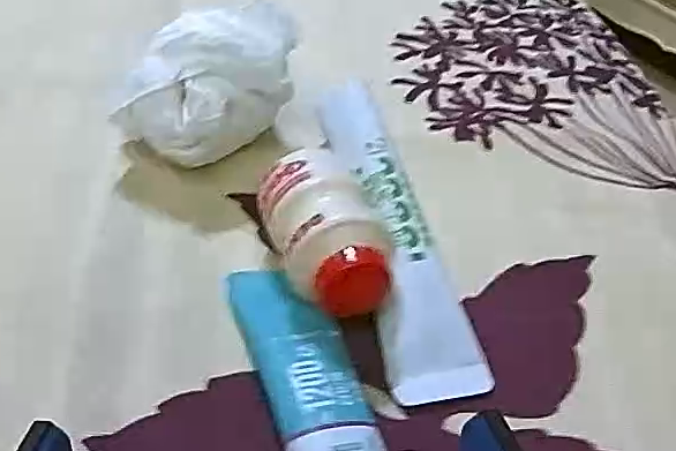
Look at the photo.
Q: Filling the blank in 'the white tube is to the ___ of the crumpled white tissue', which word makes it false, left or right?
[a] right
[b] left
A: [b]
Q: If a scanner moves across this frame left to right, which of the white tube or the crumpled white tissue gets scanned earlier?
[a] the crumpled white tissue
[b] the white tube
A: [a]
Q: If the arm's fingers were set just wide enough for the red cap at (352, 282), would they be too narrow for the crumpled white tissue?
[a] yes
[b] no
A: [a]
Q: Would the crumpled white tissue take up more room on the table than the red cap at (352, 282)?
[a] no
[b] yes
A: [b]
